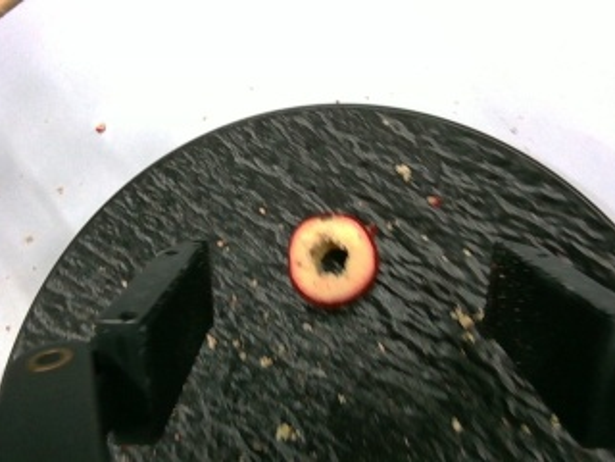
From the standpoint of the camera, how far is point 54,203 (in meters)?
0.178

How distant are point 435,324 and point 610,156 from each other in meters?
0.090

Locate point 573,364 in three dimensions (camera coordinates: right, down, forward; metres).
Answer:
(0.046, 0.023, 0.071)

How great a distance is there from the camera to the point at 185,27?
194 mm

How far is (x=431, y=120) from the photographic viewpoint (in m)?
0.138

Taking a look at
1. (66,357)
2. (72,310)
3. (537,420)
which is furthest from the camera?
(72,310)

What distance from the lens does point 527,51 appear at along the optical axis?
164 millimetres

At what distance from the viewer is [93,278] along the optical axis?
0.475 feet

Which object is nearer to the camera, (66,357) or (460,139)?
(66,357)

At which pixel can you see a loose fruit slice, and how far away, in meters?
[335,260], 0.129 meters

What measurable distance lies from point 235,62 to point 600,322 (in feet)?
0.551

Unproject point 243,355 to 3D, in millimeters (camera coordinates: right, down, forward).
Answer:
(-22, 42, 140)

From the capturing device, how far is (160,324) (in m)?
0.068

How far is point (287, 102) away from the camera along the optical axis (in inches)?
6.88

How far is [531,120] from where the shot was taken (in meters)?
0.157

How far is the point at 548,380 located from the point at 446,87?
12.3cm

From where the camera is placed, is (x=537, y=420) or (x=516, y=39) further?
(x=516, y=39)

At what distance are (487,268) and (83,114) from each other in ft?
0.591
